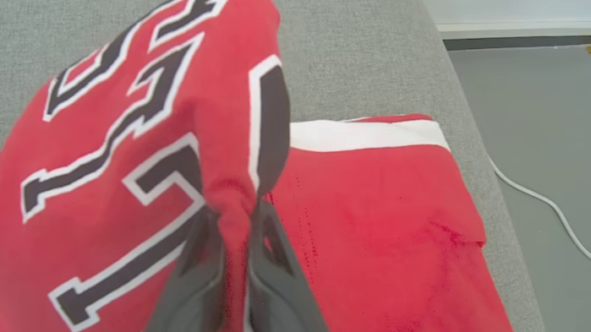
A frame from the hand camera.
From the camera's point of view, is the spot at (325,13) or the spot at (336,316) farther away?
spot at (325,13)
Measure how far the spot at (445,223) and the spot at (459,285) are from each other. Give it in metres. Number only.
0.04
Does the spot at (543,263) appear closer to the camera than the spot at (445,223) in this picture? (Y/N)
N
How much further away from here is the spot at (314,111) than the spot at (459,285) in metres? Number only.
0.04
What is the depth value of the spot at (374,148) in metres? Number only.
0.25
